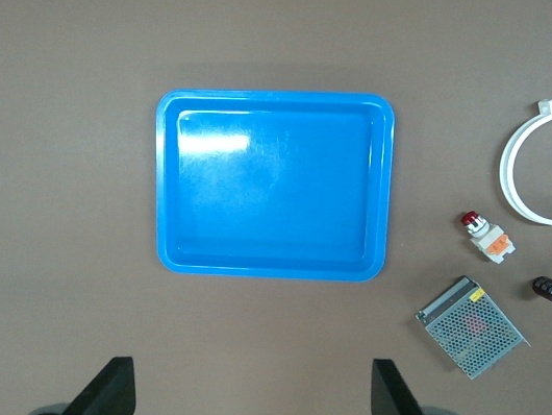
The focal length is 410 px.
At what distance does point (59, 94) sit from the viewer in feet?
1.998

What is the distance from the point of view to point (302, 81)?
1.936 feet

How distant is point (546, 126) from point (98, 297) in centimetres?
72.3

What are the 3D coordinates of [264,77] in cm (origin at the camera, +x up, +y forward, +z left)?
(18.6, 59.2, 1.7)

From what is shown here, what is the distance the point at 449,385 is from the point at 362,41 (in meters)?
0.542

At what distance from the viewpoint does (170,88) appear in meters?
0.600

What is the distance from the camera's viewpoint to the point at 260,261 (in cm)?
60.9

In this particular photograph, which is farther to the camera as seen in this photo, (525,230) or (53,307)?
(53,307)

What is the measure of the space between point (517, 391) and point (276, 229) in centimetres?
46.2

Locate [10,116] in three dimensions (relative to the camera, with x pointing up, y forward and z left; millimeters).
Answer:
(138, 616, 401)

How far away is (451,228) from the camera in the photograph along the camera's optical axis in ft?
1.970

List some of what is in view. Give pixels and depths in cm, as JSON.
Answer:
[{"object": "blue tray", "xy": [275, 182], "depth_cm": 60.6}]

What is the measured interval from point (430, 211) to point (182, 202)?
0.372m

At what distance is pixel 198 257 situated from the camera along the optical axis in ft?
2.018

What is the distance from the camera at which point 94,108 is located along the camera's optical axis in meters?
0.609

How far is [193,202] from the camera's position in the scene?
0.614m

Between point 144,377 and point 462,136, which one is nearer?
point 462,136
